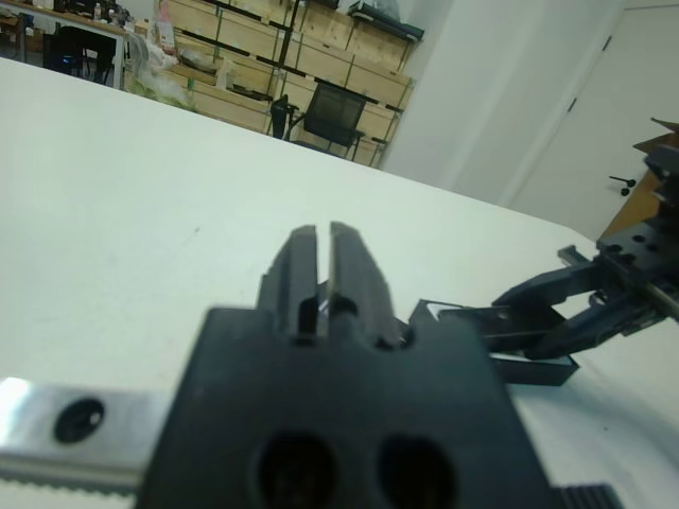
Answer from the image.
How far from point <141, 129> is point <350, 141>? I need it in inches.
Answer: About 88.4 inches.
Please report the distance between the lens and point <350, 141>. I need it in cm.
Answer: Around 250.1 centimetres.
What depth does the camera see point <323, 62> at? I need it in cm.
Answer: About 257.2 centimetres from the camera.
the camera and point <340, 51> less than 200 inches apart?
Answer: Yep
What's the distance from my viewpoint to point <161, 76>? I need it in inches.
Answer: I'd estimate 83.7 inches.
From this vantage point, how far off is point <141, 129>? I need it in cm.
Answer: I'd say 43.9 centimetres.
